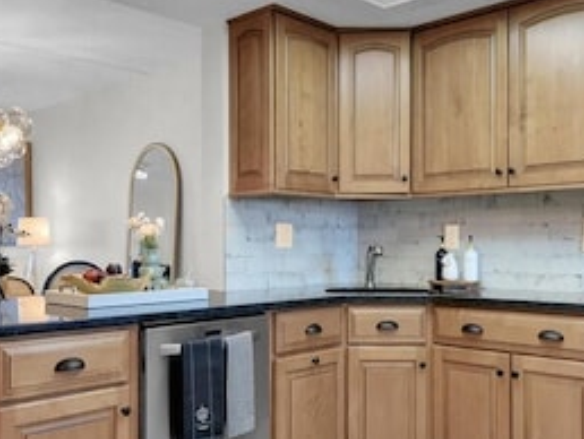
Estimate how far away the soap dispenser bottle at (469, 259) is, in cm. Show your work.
Edge pixels: (471, 235), (471, 283)
Actual size ≈ 23.0 cm
Size in pixels = 283 - 235 = 48 px
Focal length ≈ 680 px
Distance from the camera = focal length × actual size / size in pixels = 680 × 23.0 / 48 = 325.8 cm
